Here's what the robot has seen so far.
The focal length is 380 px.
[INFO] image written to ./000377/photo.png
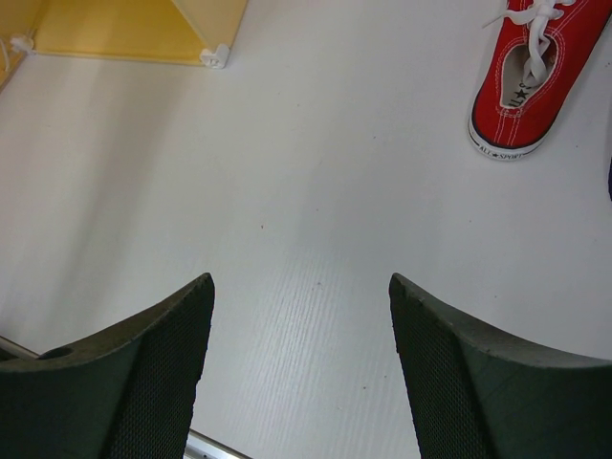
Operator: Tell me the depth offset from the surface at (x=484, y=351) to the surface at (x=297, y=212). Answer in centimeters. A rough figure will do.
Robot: 30 cm.
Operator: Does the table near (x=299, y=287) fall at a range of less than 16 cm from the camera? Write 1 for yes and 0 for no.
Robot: 0
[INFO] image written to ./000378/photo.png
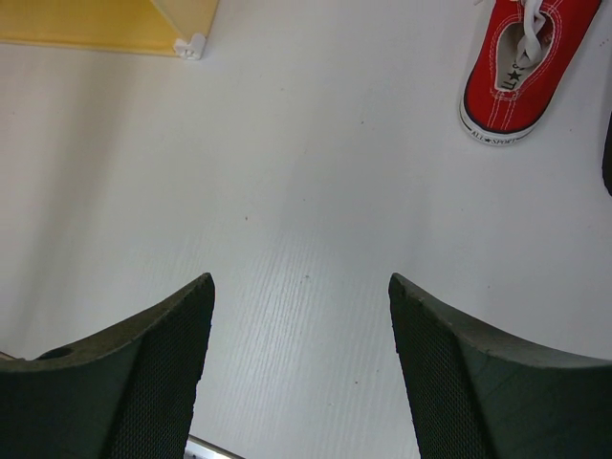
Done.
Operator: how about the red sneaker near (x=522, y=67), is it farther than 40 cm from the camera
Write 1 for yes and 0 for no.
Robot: 0
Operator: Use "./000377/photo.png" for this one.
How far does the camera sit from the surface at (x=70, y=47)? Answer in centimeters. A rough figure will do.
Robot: 53 cm.
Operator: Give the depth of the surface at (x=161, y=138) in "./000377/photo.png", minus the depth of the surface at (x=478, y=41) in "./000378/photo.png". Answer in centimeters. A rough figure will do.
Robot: 11 cm.
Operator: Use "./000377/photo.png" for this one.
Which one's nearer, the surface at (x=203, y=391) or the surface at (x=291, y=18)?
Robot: The surface at (x=203, y=391).
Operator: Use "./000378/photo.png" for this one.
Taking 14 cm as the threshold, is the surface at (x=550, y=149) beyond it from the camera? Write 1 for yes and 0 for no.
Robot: 1
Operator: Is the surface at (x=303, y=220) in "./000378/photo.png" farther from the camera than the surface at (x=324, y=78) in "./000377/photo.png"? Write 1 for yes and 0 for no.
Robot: 0
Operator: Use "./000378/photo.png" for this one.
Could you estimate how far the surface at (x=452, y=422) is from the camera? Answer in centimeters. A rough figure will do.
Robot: 9 cm.
